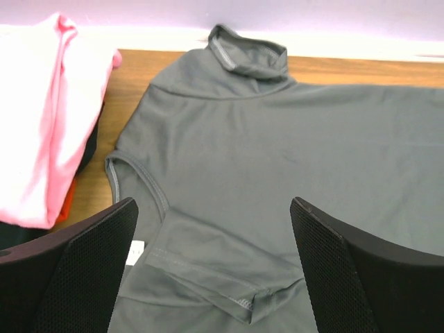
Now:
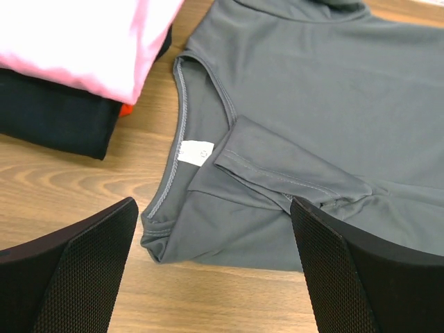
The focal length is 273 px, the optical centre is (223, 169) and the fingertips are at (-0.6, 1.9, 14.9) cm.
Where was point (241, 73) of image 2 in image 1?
[172, 161]
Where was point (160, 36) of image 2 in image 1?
[77, 152]
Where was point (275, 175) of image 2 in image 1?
[204, 268]
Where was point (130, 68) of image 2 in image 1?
[41, 197]
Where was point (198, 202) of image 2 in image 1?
[124, 310]
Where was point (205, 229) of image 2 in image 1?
out of view
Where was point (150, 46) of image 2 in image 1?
[67, 164]
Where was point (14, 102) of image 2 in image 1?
out of view
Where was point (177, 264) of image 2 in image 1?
out of view
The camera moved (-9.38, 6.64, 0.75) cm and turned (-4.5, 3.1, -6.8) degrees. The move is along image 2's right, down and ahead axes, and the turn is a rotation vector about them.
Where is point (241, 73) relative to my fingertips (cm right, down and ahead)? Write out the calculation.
Match in image 1: (172, 161)
Lens distortion: small
Corrected for the turn = (172, 161) rotated by (4.5, -3.1, 6.8) degrees = (159, 132)
Parallax in x = 159 - 241 = -82 px
Pixels from centre = 159 - 223 = -64 px
Depth = (focal length * move right - pixels from centre * move ahead) / parallax = (273 * (-9.38) - (-64) * 0.75) / (-82) = (-2560.74 - (-48)) / (-82) = -2512.74 / (-82) = 30.6 cm
Right of the camera = (x - centre x) * depth / focal length = (241 - 223) * 30.6 / 273 = 2.0 cm
Down from the camera = (y - centre y) * depth / focal length = (73 - 169) * 30.6 / 273 = -10.8 cm
From the fingertips = (right, down, depth) - fingertips = (2.0, -10.8, 30.6) - (-0.6, 1.9, 14.9) = (2.6, -12.7, 15.7) cm
Between the fingers? no
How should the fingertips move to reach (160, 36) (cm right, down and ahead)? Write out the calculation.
Match in image 1: (77, 152)
Lens distortion: small
Corrected for the turn = (77, 152) rotated by (4.5, -3.1, 6.8) degrees = (60, 111)
Parallax in x = 60 - 160 = -100 px
Pixels from centre = 60 - 223 = -163 px
Depth = (focal length * move right - pixels from centre * move ahead) / parallax = (273 * (-9.38) - (-163) * 0.75) / (-100) = (-2560.74 - (-122.25)) / (-100) = -2438.49 / (-100) = 24.4 cm
Right of the camera ~ -5.7 cm
Down from the camera ~ -12.1 cm
From the fingertips = (right, down, depth) - fingertips = (-5.7, -12.1, 24.4) - (-0.6, 1.9, 14.9) = (-5.1, -14.0, 9.5) cm
Between the fingers? no
